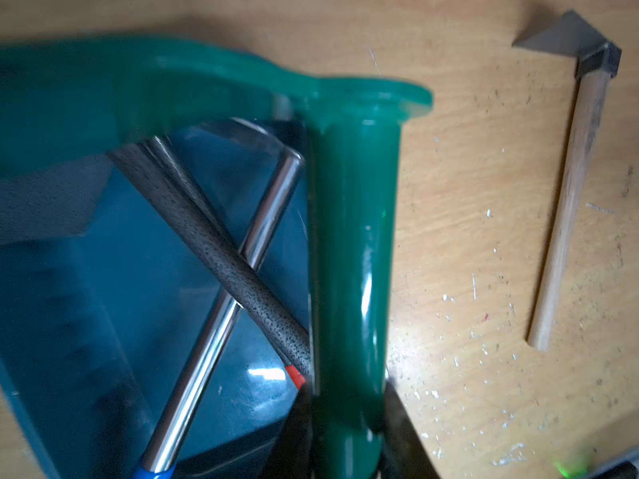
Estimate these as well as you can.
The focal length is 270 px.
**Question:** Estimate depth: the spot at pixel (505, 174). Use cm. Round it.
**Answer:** 32

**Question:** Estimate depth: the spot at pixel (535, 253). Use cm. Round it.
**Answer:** 34

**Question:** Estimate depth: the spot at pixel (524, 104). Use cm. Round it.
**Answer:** 32

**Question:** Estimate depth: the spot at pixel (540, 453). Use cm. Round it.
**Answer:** 36

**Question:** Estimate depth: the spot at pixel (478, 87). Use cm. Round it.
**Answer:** 31

